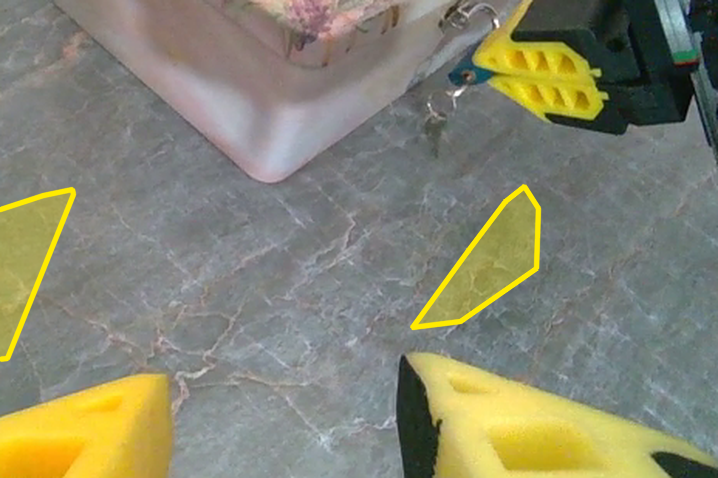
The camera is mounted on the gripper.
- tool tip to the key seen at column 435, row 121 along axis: 244 mm
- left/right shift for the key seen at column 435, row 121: right by 83 mm
